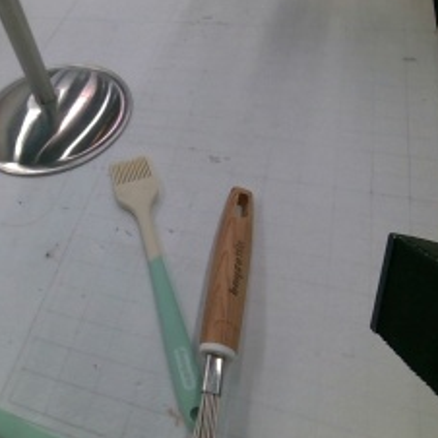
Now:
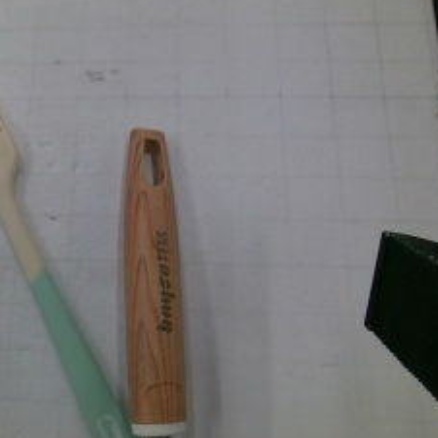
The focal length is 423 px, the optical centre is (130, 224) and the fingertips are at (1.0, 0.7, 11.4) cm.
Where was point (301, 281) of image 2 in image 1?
[333, 298]
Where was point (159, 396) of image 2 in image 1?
[222, 328]
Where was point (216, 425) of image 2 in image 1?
[257, 377]
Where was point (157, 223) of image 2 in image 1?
[239, 236]
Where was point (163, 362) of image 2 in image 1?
[228, 310]
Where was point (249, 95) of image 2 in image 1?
[313, 184]
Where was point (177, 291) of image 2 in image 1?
[244, 278]
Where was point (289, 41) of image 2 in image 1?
[346, 158]
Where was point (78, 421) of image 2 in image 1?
[160, 351]
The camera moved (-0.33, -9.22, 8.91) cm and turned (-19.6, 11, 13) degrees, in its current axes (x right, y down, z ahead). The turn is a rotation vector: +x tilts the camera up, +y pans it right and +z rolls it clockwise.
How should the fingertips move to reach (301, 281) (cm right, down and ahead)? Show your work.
Match in image 1: (333, 298)
Lens distortion: small
Without the rotation = (333, 298) rotated by (19.6, -11, -13) degrees = (237, 116)
Disparity in y = 116 − 281 = -165 px
Pixels from centre = 116 − 224 = -108 px
Depth = (focal length × move down − pixels from centre × move ahead) ÷ disparity = (423 × (-9.22) − (-108) × 8.91) ÷ (-165) = (-3900.06 − (-962.28)) ÷ (-165) = -2937.78 ÷ (-165) = 17.8 cm
Right of the camera = (x − centre x) × depth ÷ focal length = (301 − 130) × 17.8 ÷ 423 = 7.2 cm
Down from the camera = (y − centre y) × depth ÷ focal length = (281 − 224) × 17.8 ÷ 423 = 2.4 cm
From the fingertips = (right, down, depth) − fingertips = (7.2, 2.4, 17.8) − (1.0, 0.7, 11.4) = (6.2, 1.7, 6.4) cm
Between the fingers? no
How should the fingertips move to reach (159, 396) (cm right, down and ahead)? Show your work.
Match in image 1: (222, 328)
Lens distortion: small
Without the rotation = (222, 328) rotated by (19.6, -11, -13) degrees = (142, 168)
Disparity in y = 168 − 396 = -228 px
Pixels from centre = 168 − 224 = -56 px
Depth = (focal length × move down − pixels from centre × move ahead) ÷ disparity = (423 × (-9.22) − (-56) × 8.91) ÷ (-228) = (-3900.06 − (-498.96)) ÷ (-228) = -3401.1 ÷ (-228) = 14.9 cm
Right of the camera = (x − centre x) × depth ÷ focal length = (159 − 130) × 14.9 ÷ 423 = 1.0 cm
Down from the camera = (y − centre y) × depth ÷ focal length = (396 − 224) × 14.9 ÷ 423 = 6.1 cm
From the fingertips = (right, down, depth) − fingertips = (1.0, 6.1, 14.9) − (1.0, 0.7, 11.4) = (0.0, 5.4, 3.5) cm
Between the fingers? no
